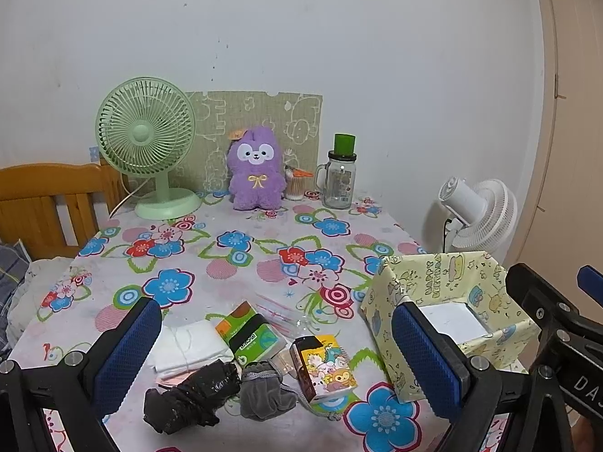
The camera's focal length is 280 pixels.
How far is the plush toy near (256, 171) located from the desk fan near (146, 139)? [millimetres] around 271 millimetres
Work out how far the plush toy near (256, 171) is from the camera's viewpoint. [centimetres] around 66.0 centimetres
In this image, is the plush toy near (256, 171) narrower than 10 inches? yes
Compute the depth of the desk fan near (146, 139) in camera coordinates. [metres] around 0.490 metres
